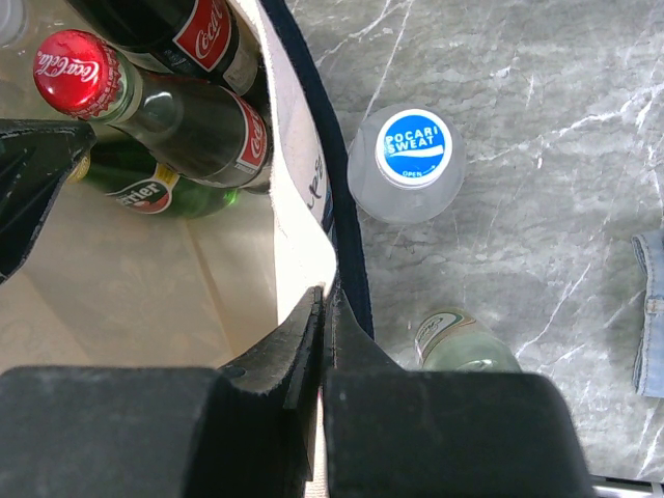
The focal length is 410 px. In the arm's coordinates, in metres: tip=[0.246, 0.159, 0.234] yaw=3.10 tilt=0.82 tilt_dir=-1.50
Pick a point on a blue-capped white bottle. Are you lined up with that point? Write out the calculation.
Blue-capped white bottle: pixel (407, 158)
Spot straight below the gripper: (365, 251)
Offset right in the image ~ 0.029 m
Offset up in the image ~ 0.052 m
Image right, in the arm's axes = (cos(yaw), sin(yaw)) = (cos(3.10), sin(3.10)) = (-0.999, 0.042)
Image up, in the arm's axes = (-sin(yaw), cos(yaw)) = (-0.042, -0.999)
Move = offset right * image right + offset up * image up = 0.029 * (-0.999, 0.042) + 0.052 * (-0.042, -0.999) = (-0.031, -0.051) m
New position = tip + move = (0.246, 0.159) + (-0.031, -0.051) = (0.215, 0.108) m
Length of the move = sqrt((-0.031)**2 + (-0.051)**2) = 0.060 m
Lined up (within 0.02 m)? 0.060 >= 0.02, so no
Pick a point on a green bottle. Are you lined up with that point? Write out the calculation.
Green bottle: pixel (120, 168)
Spot straight below the gripper: (365, 251)
Offset right in the image ~ -0.134 m
Offset up in the image ~ 0.058 m
Image right, in the arm's axes = (cos(yaw), sin(yaw)) = (cos(3.10), sin(3.10)) = (-0.999, 0.042)
Image up, in the arm's axes = (-sin(yaw), cos(yaw)) = (-0.042, -0.999)
Move = offset right * image right + offset up * image up = -0.134 * (-0.999, 0.042) + 0.058 * (-0.042, -0.999) = (0.131, -0.064) m
New position = tip + move = (0.246, 0.159) + (0.131, -0.064) = (0.377, 0.095) m
Length of the move = sqrt(0.131**2 + (-0.064)**2) = 0.146 m
Lined up (within 0.02 m)? 0.146 >= 0.02, so no
